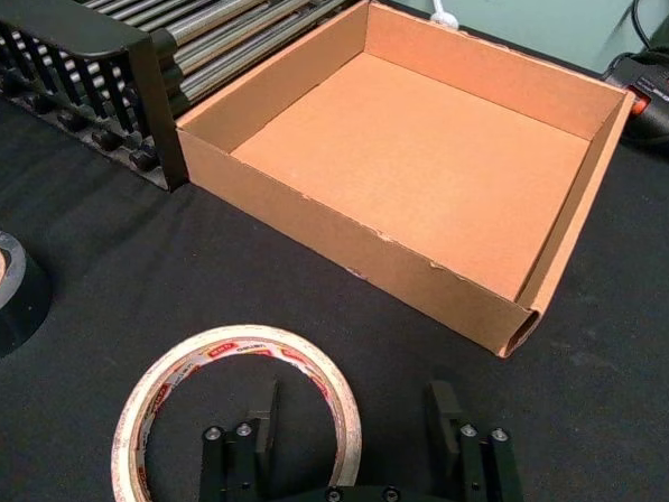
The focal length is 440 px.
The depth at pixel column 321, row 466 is 16.7 centimetres.
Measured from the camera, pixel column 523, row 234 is 24.5 centimetres away.
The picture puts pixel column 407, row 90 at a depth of 33.0 centimetres.
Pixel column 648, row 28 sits 33.8 centimetres from the camera.
